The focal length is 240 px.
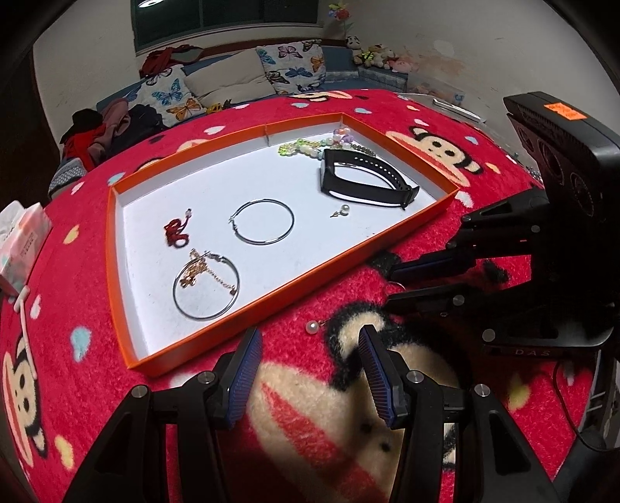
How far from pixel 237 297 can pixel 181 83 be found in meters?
1.70

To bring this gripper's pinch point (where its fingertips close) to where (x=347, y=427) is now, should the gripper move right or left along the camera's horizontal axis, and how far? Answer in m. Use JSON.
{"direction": "right", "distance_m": 0.020}

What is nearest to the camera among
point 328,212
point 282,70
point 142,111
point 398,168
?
point 328,212

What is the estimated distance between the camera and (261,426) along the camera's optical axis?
10.8cm

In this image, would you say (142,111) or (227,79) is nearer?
(142,111)

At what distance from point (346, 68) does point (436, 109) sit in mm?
1841

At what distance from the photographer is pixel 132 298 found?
0.14 metres

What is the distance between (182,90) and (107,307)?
64.86 inches

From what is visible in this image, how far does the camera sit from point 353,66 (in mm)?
1625

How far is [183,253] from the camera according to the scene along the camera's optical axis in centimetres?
16.4

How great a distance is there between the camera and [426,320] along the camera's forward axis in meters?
0.15

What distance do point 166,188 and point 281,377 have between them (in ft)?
0.70

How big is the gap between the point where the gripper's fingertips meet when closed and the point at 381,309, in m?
0.05

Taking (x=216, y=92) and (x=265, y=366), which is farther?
(x=216, y=92)

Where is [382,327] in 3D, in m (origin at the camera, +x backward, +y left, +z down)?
(-0.144, -0.046, 0.037)

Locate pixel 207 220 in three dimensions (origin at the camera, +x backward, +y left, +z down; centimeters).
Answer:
(-18.4, 8.7, -4.1)

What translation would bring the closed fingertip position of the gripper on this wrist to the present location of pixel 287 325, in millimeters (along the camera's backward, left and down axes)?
(-12, 14, 0)

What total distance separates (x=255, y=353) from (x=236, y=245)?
90mm

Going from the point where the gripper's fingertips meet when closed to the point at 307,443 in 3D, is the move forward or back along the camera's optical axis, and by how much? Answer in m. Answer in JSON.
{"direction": "back", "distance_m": 0.027}

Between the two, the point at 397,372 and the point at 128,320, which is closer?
the point at 397,372

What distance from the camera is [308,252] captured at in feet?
0.57

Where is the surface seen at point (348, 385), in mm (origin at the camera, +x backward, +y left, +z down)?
(-123, -21, 66)

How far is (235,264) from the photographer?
16.3 cm

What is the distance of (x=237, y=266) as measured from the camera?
6.38 inches

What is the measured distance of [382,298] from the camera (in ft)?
0.51

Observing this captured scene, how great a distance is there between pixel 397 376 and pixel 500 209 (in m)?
0.14

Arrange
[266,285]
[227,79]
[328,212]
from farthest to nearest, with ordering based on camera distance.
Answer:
1. [227,79]
2. [328,212]
3. [266,285]
